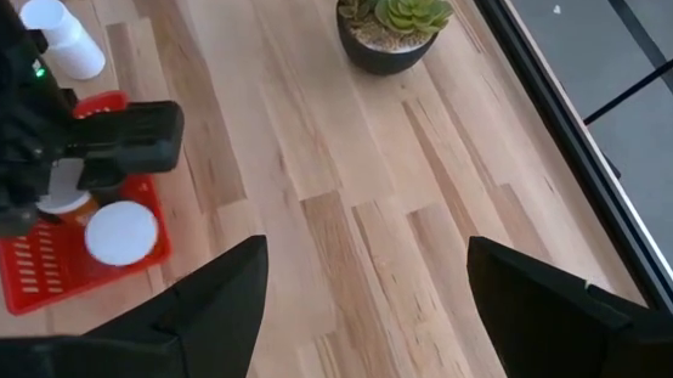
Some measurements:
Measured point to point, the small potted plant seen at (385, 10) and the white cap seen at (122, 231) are 28.8 cm apart.
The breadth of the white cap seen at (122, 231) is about 5.0 cm.
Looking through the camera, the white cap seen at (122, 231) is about 28.1 cm away.
